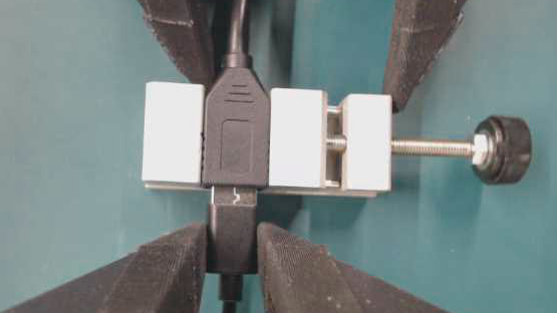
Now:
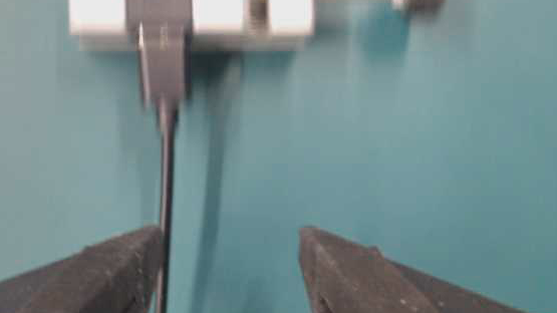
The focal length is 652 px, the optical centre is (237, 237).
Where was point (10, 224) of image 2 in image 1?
out of view
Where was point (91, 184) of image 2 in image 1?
out of view
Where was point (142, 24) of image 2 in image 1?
moved
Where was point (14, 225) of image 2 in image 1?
out of view
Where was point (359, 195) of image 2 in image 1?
out of view
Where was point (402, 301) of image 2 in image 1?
on the gripper
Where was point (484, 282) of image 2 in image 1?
out of view
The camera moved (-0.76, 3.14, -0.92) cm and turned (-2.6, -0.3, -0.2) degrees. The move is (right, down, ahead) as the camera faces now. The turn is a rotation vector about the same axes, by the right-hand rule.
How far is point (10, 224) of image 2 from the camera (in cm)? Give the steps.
Match in image 1: out of view, so can't triangulate
Depth by eye ≈ 18.9 cm
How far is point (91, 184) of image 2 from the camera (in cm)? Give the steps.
Match in image 1: out of view, so can't triangulate
Depth by eye ≈ 18.9 cm
